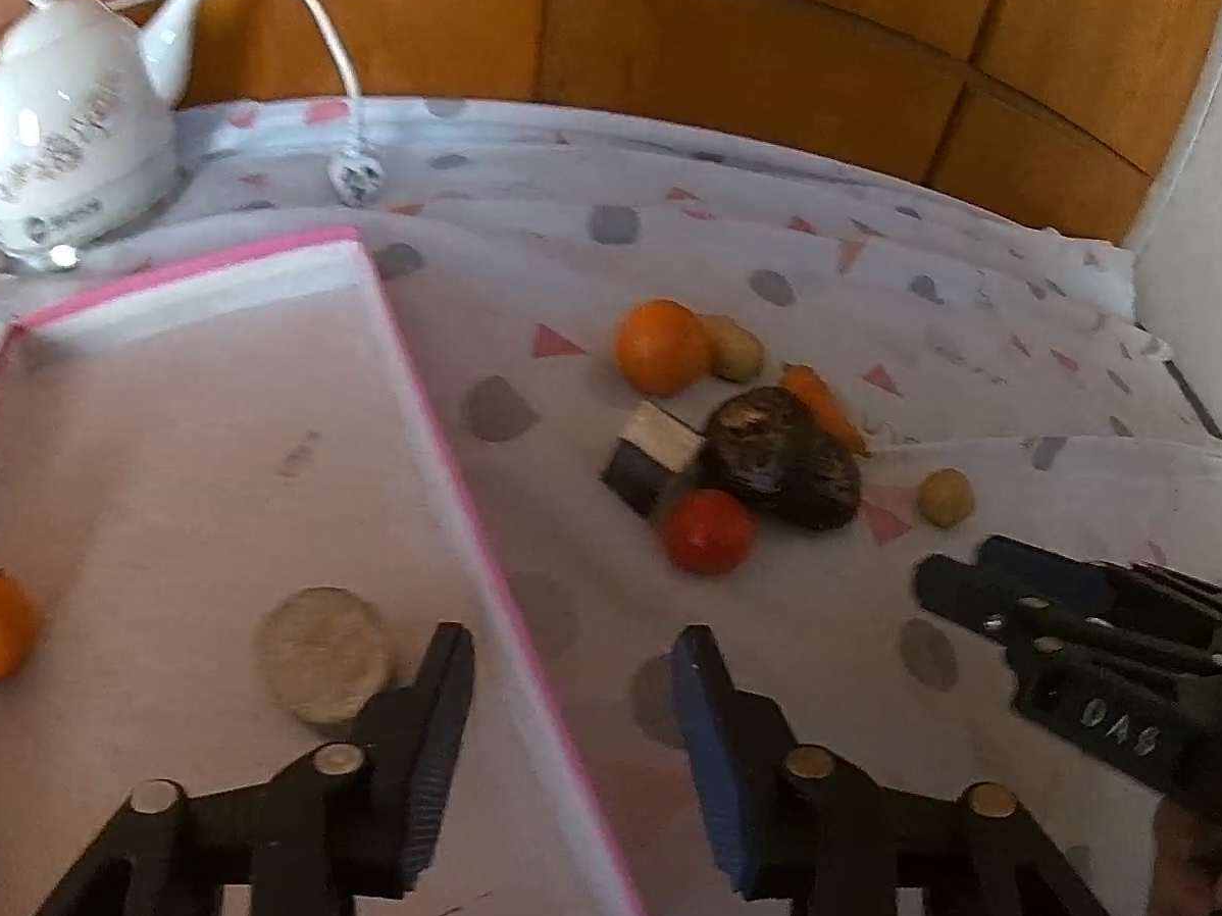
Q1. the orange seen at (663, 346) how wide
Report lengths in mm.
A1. About 40 mm, judging by the image.

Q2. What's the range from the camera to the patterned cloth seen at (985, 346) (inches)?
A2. The camera is 14.3 in from the patterned cloth seen at (985, 346).

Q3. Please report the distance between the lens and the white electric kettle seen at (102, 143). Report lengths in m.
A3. 0.256 m or so.

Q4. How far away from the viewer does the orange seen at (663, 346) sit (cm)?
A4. I'd estimate 24.8 cm.

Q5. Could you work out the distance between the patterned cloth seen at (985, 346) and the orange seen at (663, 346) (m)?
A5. roughly 0.282 m

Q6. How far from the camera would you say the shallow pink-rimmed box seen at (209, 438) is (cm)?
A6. Maybe 21.0 cm.

